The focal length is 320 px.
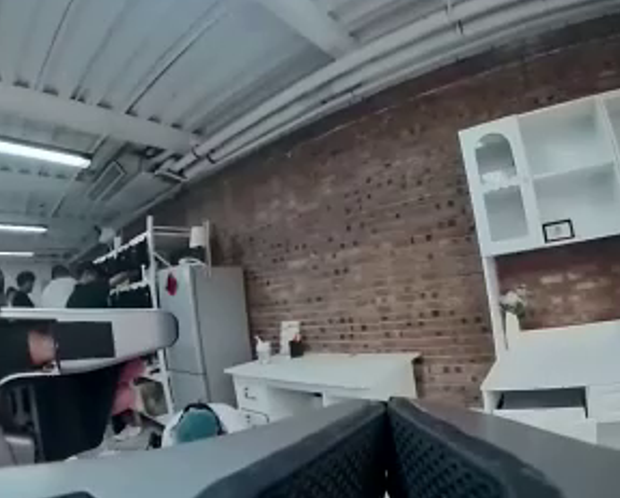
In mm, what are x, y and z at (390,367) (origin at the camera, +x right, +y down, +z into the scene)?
(407, 634, 1631)

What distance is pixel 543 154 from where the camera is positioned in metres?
1.321

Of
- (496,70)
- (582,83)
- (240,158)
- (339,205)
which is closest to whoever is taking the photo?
(582,83)

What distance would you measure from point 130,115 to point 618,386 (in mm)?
3615

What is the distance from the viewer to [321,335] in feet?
7.568

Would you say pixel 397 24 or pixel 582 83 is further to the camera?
pixel 397 24

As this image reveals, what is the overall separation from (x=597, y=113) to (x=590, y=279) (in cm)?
81.9

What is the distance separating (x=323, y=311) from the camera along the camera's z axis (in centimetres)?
229.9

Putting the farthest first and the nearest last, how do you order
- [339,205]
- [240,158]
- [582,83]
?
[240,158] → [339,205] → [582,83]

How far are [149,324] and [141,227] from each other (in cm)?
457.7

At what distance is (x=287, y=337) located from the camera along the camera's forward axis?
2.423 metres

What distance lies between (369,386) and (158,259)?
2.187 metres

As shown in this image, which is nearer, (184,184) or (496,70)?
(496,70)

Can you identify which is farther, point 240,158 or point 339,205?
point 240,158

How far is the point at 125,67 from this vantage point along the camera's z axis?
2082 mm

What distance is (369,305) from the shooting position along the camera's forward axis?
2065 millimetres

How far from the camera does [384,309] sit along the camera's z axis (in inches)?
78.27

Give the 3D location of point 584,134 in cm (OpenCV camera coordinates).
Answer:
(133.0, -57.6, 117.9)

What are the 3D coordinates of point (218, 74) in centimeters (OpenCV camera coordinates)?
(-73.4, -129.0, 231.5)

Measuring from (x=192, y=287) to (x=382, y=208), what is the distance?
148.1 centimetres

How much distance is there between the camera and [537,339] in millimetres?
1343

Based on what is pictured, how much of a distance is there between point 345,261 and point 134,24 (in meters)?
2.021

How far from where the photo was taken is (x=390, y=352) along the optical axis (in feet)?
6.410
